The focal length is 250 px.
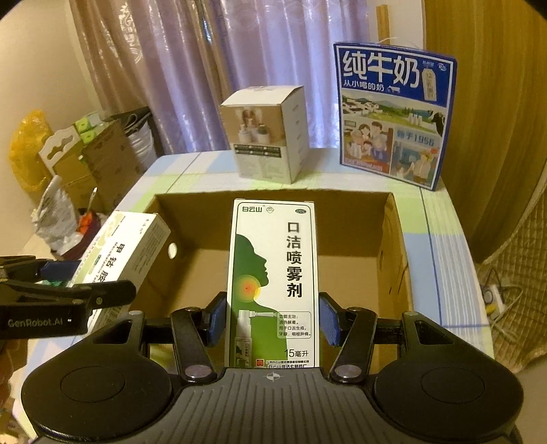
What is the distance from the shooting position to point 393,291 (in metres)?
0.226

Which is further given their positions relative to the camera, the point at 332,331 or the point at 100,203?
the point at 100,203

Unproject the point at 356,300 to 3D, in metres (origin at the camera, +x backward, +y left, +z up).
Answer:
(-0.308, -0.107, -0.085)

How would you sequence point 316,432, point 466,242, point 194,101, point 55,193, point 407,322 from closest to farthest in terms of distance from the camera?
point 316,432 < point 407,322 < point 466,242 < point 55,193 < point 194,101

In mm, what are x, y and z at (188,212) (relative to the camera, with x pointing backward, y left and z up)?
(-347, 119, 30)

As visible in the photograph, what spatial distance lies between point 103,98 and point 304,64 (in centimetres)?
134.9

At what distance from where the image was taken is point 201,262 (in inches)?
15.35

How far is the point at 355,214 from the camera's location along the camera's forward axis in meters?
0.297

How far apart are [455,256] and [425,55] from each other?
1.041 ft

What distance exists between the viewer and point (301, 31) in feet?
2.455

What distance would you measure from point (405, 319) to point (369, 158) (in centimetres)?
45.1

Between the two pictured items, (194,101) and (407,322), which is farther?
(194,101)

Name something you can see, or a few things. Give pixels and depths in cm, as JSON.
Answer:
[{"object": "green-and-white spray box", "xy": [274, 273], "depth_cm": 12.6}]

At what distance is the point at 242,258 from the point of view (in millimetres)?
128

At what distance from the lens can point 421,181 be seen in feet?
1.402

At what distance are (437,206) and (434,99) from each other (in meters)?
0.193

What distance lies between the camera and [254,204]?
0.453ft

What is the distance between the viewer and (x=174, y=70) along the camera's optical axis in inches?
40.72
